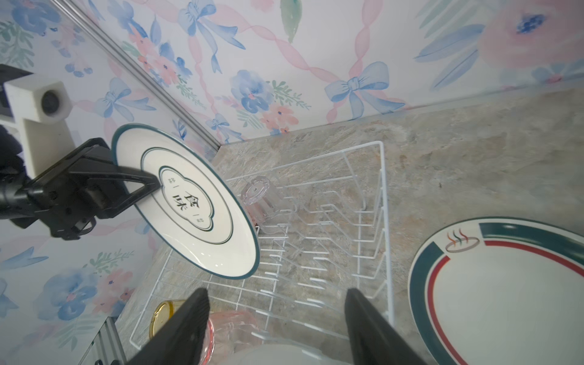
(1) Where should a robot be, left or right of the white plate at [193, 212], to pull it away from the side edge of the picture it's nearest? Format: JSON
Solution: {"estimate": "right"}
(2) If the image were flipped top to bottom before planning, on which side, left or right, would the white plate at [193, 212] appear? Format: JSON
Solution: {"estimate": "left"}
